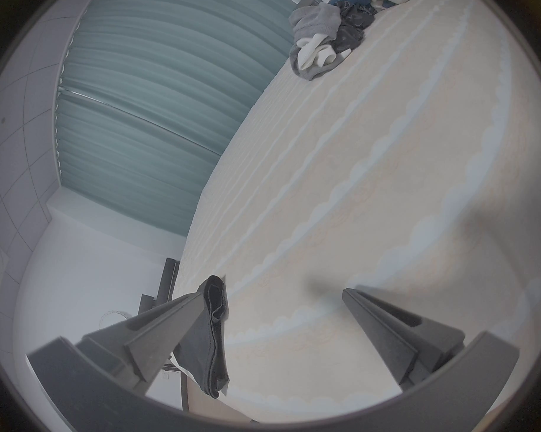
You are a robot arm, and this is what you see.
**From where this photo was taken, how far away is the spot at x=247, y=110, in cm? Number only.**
129.9

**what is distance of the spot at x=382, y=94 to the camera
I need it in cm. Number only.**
11.6

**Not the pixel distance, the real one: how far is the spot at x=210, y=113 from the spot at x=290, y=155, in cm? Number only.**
149.8

